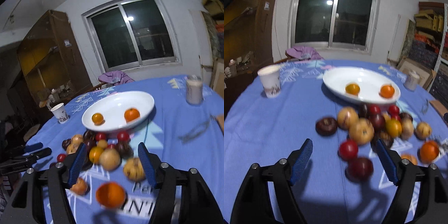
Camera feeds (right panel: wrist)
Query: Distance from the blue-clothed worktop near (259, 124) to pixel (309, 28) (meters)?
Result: about 1.493 meters
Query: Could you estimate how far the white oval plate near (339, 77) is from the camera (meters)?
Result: about 0.376 meters
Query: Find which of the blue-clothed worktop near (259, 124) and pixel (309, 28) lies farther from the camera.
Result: pixel (309, 28)
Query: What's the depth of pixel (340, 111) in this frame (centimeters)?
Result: about 20.7 centimeters
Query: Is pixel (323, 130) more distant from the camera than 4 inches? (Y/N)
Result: Y
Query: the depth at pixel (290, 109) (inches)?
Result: about 9.5 inches
